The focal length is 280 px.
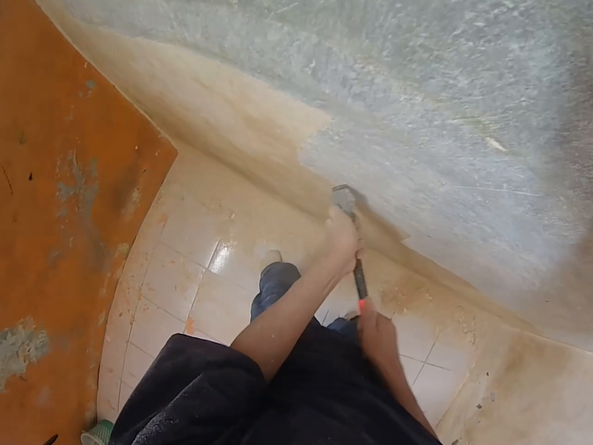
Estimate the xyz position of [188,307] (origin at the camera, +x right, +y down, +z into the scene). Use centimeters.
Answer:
(-56.7, 42.3, 132.1)

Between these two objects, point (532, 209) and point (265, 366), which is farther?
point (265, 366)

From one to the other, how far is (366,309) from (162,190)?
129.7cm

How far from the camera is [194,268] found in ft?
4.50

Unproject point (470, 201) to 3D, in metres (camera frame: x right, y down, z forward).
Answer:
(0.182, -0.023, 0.257)

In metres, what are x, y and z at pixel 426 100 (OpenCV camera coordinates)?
(0.082, -0.082, 0.159)

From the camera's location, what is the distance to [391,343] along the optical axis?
449 mm

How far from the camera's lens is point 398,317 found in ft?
4.32

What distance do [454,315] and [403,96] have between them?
1521 millimetres

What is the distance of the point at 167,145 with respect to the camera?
4.154 feet

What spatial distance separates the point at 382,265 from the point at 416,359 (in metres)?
0.58

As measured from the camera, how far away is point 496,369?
1143mm

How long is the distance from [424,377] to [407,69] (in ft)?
5.37

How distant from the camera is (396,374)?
0.41 m

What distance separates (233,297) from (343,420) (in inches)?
47.59

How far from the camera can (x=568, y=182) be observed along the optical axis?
0.394ft

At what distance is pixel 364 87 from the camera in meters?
0.19

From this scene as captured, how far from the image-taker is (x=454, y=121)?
159mm

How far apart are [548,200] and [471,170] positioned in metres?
0.07
